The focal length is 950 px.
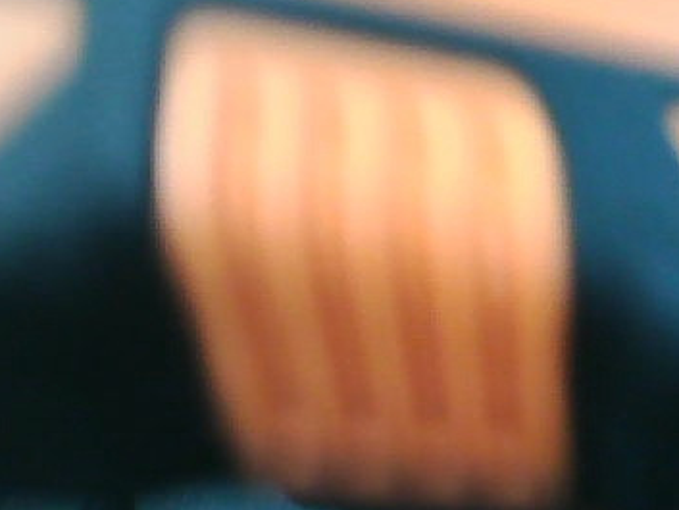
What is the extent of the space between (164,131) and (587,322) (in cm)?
2.1

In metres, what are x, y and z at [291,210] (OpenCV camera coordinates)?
(-0.002, -0.002, 0.043)

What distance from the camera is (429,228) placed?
43 millimetres

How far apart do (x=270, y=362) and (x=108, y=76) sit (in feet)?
0.049

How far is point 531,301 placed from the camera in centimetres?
4.3

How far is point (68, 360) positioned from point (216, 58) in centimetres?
1.5

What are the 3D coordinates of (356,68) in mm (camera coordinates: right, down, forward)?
(1, -9, 47)

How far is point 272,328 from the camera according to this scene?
4.4cm

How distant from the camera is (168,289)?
4.4cm

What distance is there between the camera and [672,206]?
4.4 centimetres

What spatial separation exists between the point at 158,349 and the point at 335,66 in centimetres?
1.6

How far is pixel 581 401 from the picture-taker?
1.78 inches

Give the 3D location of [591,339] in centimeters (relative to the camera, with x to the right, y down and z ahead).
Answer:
(1.2, 0.4, 4.4)

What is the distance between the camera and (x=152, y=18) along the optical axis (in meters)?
0.047

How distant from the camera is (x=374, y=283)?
1.69 inches

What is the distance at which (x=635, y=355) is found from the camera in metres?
0.042
